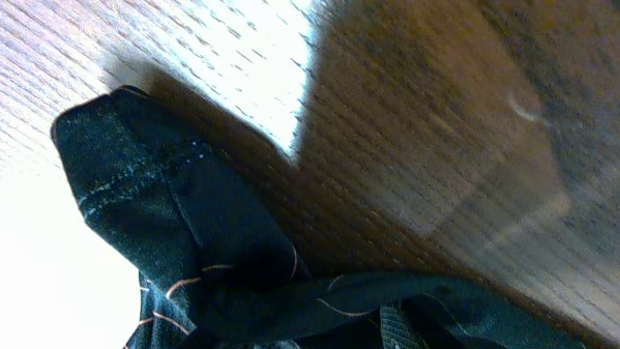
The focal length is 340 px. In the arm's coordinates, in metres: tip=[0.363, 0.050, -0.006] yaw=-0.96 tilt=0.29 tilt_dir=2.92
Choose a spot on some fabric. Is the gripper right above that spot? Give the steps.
Fabric: pixel (239, 314)
Where the gripper would land: (316, 305)
Gap right in the image ≈ -0.015 m
Gap up in the image ≈ 0.014 m (measured in the arm's xy plane; from this camera angle, the point appears below the landing spot)
Image right, in the arm's axes = (cos(yaw), sin(yaw)) = (cos(-0.96), sin(-0.96)) = (0.574, -0.819)
Image up, in the arm's axes = (-sin(yaw), cos(yaw)) = (0.819, 0.574)
Move = gap right × image right + gap up × image up = -0.015 × (0.574, -0.819) + 0.014 × (0.819, 0.574) = (0.003, 0.020) m
Target = tip + move = (0.363, 0.050) + (0.003, 0.020) = (0.366, 0.070) m
Length of the move = √(0.003² + 0.020²) = 0.02022 m
Lined up (within 0.02 m)? 0.02022 ≥ 0.02, so no
